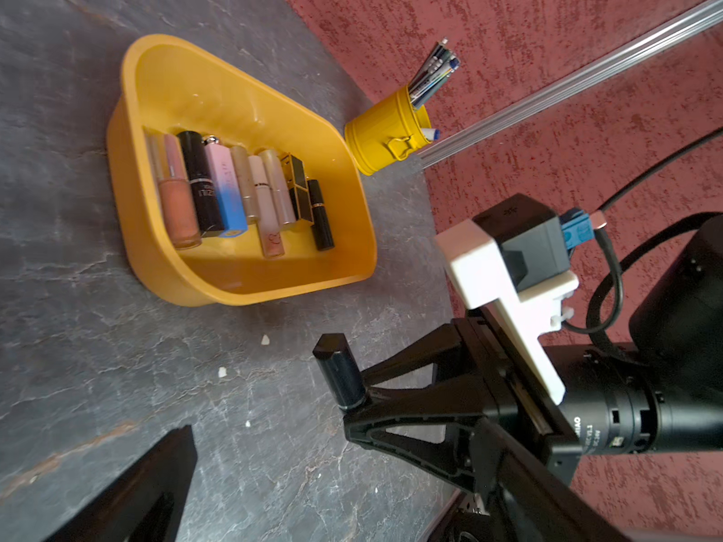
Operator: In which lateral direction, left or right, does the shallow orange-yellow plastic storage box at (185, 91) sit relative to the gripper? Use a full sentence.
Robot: The side of the gripper that the shallow orange-yellow plastic storage box is on is the left.
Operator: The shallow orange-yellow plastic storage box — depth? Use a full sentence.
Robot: The shallow orange-yellow plastic storage box is at a depth of 22.3 centimeters.
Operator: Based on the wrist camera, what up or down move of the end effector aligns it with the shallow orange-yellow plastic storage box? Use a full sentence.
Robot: In the wrist camera image, the vertical offset of the shallow orange-yellow plastic storage box from the gripper's pointing line is 9.6 centimeters up.
